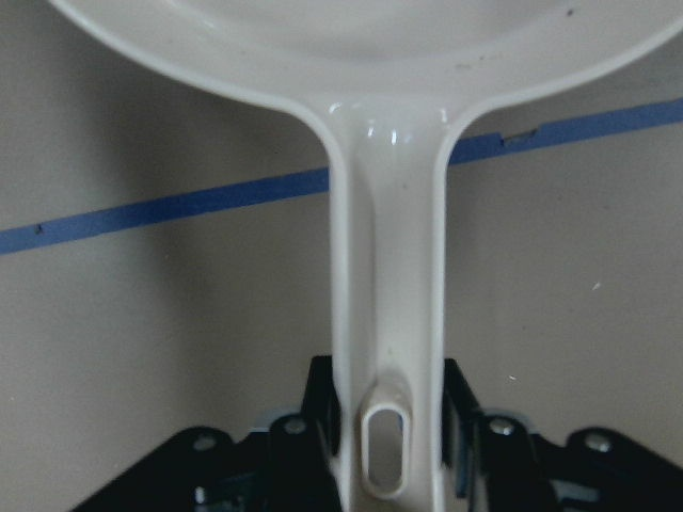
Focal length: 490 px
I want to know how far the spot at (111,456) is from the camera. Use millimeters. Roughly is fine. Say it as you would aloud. Two hundred thirty-seven millimetres.
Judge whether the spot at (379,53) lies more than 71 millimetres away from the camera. Yes.
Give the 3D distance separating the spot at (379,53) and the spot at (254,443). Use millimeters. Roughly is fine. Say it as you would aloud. One hundred twenty-four millimetres.
